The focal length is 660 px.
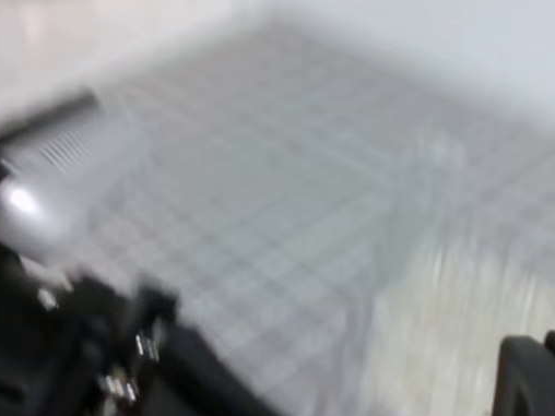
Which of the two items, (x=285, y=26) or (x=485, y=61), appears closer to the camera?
(x=485, y=61)

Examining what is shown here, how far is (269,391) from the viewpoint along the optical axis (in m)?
0.494

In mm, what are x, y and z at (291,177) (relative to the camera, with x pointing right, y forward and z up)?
(16, 765, 35)

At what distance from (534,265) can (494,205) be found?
10.4 cm

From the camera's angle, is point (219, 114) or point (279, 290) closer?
point (279, 290)

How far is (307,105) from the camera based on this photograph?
3.048ft

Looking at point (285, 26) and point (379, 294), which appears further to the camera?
point (285, 26)

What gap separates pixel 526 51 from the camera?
2.623 feet

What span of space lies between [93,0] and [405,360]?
3.469ft

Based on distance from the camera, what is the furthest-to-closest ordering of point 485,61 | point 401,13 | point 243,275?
1. point 401,13
2. point 485,61
3. point 243,275

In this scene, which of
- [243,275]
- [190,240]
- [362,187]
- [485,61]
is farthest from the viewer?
[485,61]

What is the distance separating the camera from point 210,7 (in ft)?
4.174

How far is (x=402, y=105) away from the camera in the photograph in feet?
3.033

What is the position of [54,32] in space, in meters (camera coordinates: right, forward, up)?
(-0.389, 1.196, 0.306)

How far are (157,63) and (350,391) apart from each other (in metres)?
0.717

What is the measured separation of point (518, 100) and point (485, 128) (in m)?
0.052

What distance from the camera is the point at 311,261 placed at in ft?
2.069

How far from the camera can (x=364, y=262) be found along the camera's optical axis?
62.9cm

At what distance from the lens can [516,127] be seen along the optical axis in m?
0.845

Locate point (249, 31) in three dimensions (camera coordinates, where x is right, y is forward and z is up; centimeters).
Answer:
(-4.8, 118.6, 30.8)

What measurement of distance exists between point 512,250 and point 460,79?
32.2cm

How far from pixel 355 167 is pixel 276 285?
23.5 centimetres

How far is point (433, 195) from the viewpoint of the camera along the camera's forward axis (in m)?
0.728
